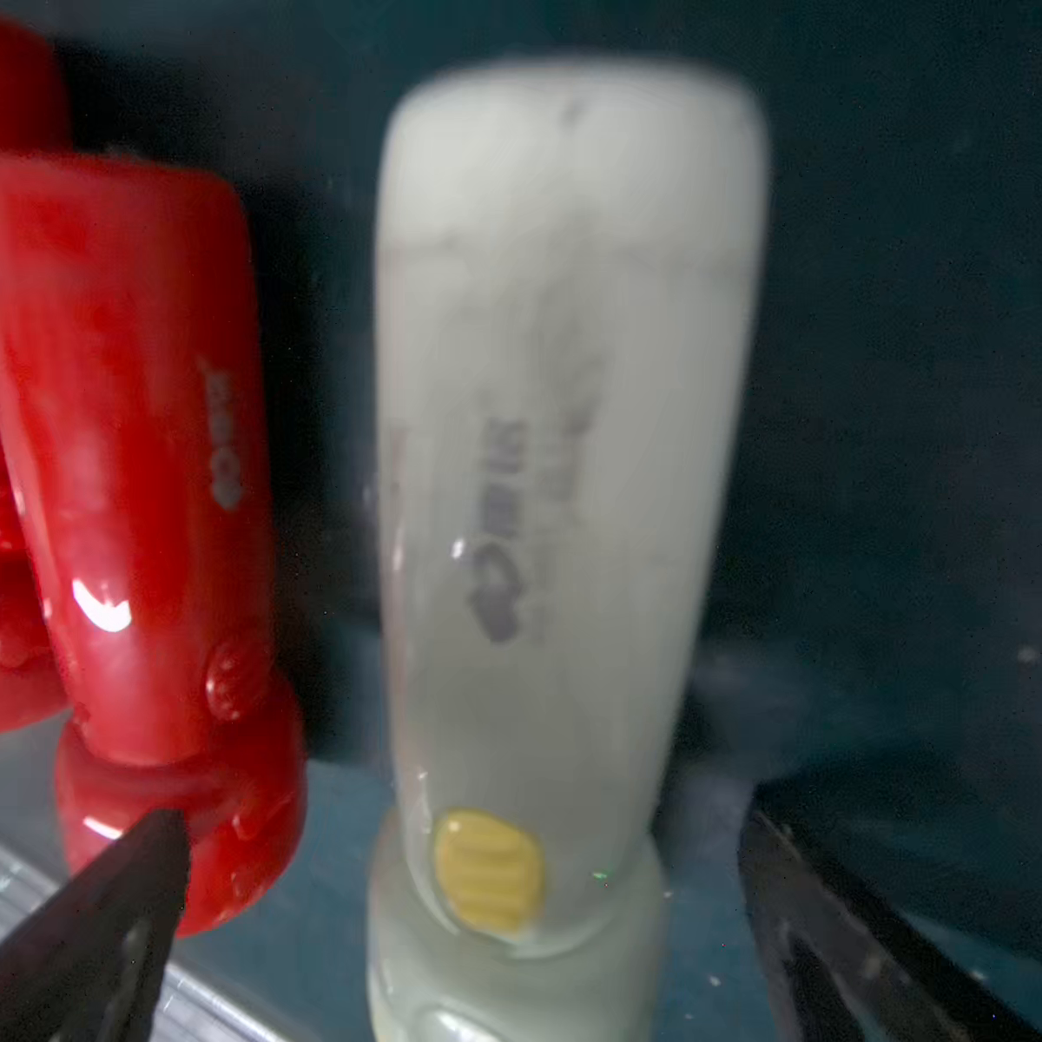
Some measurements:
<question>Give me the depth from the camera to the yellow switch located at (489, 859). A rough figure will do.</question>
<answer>About 8 centimeters.</answer>
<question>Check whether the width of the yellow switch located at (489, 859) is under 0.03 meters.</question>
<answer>Yes.</answer>
